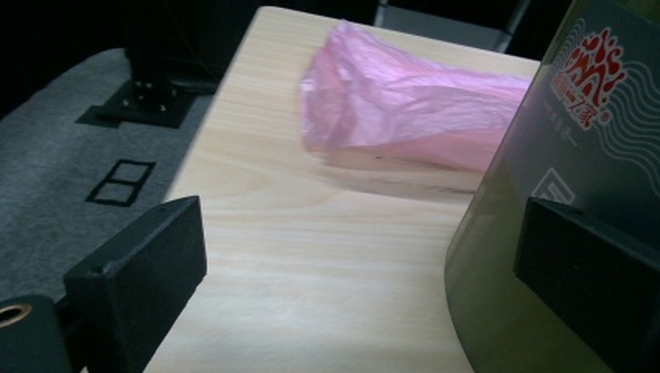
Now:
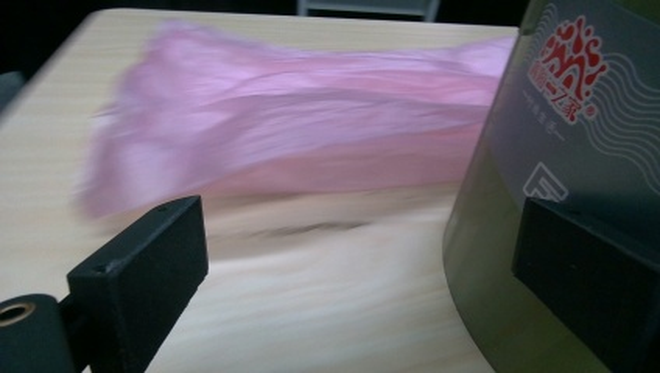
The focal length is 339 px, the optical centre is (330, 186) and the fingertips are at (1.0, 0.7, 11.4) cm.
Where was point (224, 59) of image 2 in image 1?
[382, 59]
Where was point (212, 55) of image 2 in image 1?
[373, 53]
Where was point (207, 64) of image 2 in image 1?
[369, 60]
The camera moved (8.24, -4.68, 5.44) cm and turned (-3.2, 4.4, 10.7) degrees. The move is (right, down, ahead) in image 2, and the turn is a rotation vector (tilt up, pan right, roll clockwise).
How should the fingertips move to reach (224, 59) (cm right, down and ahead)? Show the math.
Match in image 1: (382, 59)
Lens distortion: small
With the camera's turn undone = (382, 59) rotated by (3.2, -4.4, -10.7) degrees = (330, 33)
Disparity in x = 330 - 224 = 106 px
Pixels from centre = 330 - 330 = 0 px
Depth = (focal length · move right - pixels from centre · move ahead) / disparity = (339 · 8.24 - 0 · 5.44) / 106 = (2793.36 - 0) / 106 = 2793.36 / 106 = 26.4 cm
Right of the camera = (x - centre x) · depth / focal length = (224 - 330) · 26.4 / 339 = -8.3 cm
Down from the camera = (y - centre y) · depth / focal length = (59 - 186) · 26.4 / 339 = -9.9 cm
Offset = (right, down, depth) - fingertips = (-8.3, -9.9, 26.4) - (1.0, 0.7, 11.4) = (-9.3, -10.6, 15.0) cm
Is that point where the fingertips would close? no
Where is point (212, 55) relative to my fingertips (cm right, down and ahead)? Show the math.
Match in image 1: (373, 53)
Lens distortion: small
With the camera's turn undone = (373, 53) rotated by (3.2, -4.4, -10.7) degrees = (320, 28)
Disparity in x = 320 - 212 = 108 px
Pixels from centre = 320 - 330 = -10 px
Depth = (focal length · move right - pixels from centre · move ahead) / disparity = (339 · 8.24 - (-10) · 5.44) / 108 = (2793.36 - (-54.4)) / 108 = 2847.76 / 108 = 26.4 cm
Right of the camera = (x - centre x) · depth / focal length = (212 - 330) · 26.4 / 339 = -9.2 cm
Down from the camera = (y - centre y) · depth / focal length = (55 - 186) · 26.4 / 339 = -10.2 cm
Offset = (right, down, depth) - fingertips = (-9.2, -10.2, 26.4) - (1.0, 0.7, 11.4) = (-10.2, -10.9, 15.0) cm
Is that point where the fingertips would close? no
